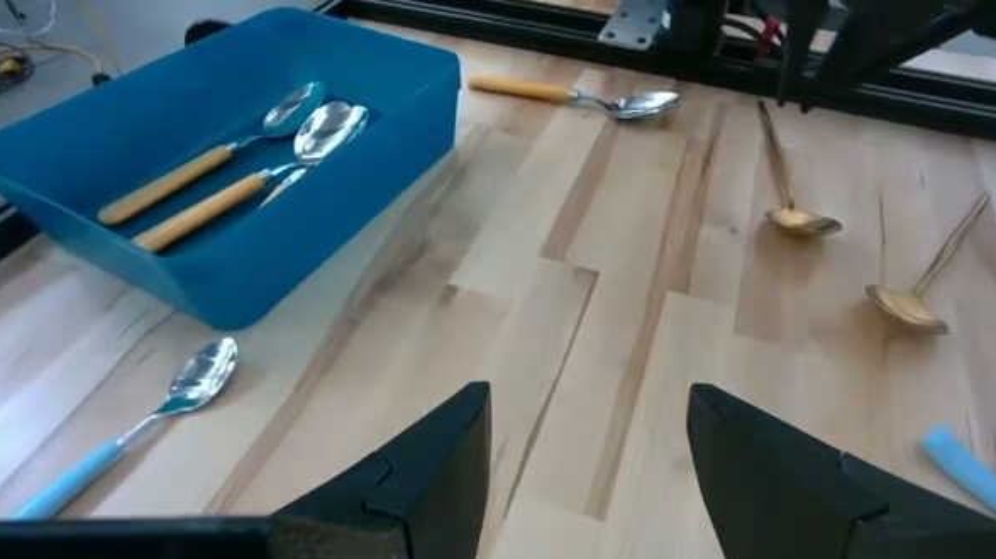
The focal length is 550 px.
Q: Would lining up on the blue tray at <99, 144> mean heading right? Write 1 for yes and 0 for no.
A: 0
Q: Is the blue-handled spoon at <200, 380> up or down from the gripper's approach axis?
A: It's down.
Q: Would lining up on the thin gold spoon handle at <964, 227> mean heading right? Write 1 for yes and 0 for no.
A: 1
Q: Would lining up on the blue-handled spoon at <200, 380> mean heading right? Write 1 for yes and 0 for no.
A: 0
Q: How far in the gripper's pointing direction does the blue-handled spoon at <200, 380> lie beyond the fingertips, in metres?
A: The blue-handled spoon at <200, 380> is 0.156 m ahead.
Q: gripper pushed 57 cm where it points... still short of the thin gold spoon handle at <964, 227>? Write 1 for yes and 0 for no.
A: 0
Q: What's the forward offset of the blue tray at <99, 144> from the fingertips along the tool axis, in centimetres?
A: About 28.2 cm, forward only.
